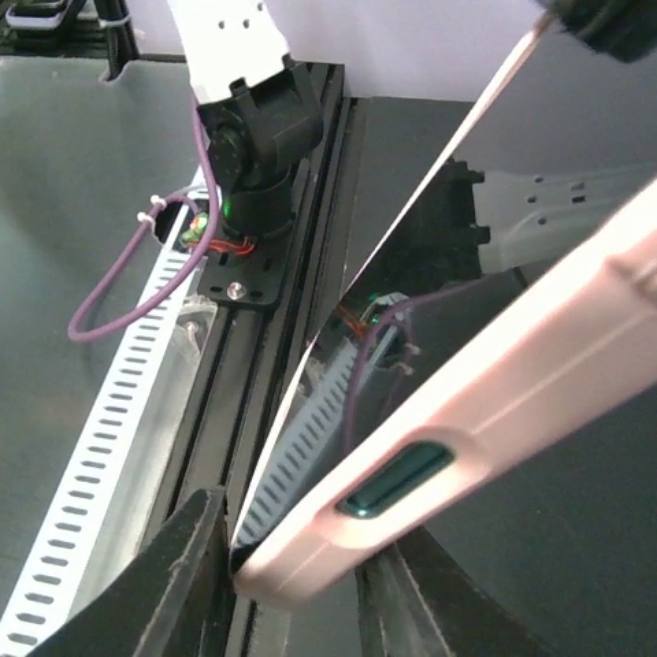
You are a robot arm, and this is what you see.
the phone at (542, 362) left-right relation to gripper	right
the phone at (542, 362) offset above or below gripper aim (wrist camera)	5 cm up
